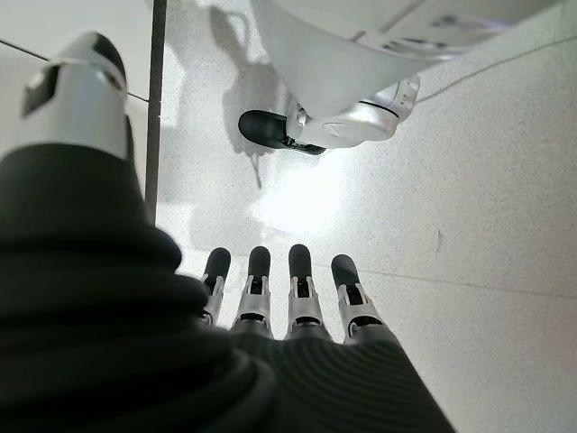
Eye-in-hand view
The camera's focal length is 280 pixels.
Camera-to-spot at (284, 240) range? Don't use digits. Twenty-four inches
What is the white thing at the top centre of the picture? It looks like a smooth white piece of robotic equipment with a black-tipped part at its lower end.
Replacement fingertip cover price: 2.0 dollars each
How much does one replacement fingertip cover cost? 2.0 dollars
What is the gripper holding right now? Nothing that can be seen
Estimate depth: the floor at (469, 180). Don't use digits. Twenty-three inches
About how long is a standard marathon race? About 42.2 kilometres
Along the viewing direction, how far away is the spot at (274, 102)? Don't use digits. Twenty-two inches
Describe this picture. A robot hand with black fingertips reaches over a pale, speckled surface with a bright glare on it, with white robotic equipment above and a dark strip running down the left side.
